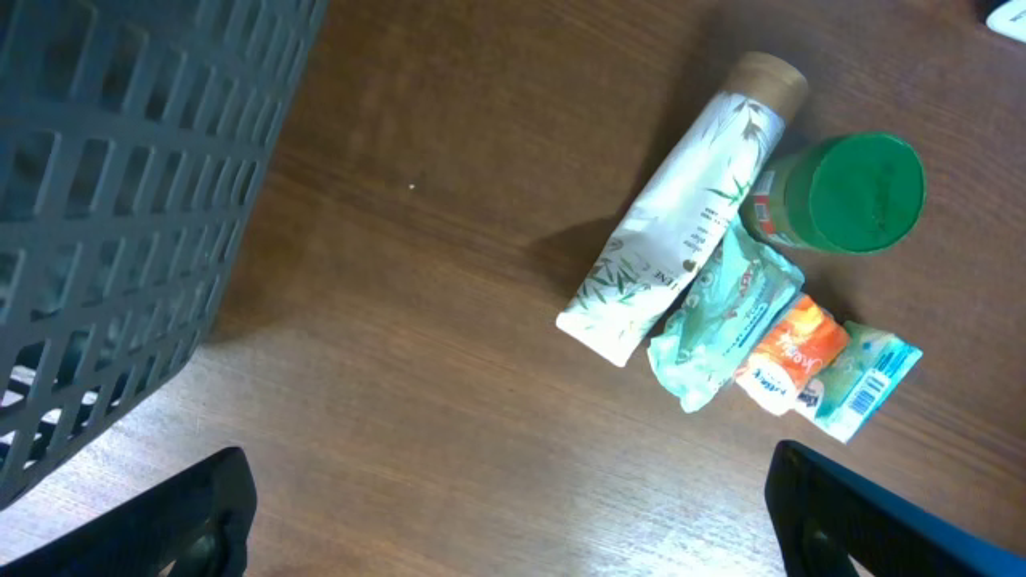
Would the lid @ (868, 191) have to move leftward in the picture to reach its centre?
Yes
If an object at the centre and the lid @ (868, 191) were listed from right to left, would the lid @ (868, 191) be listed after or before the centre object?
Before
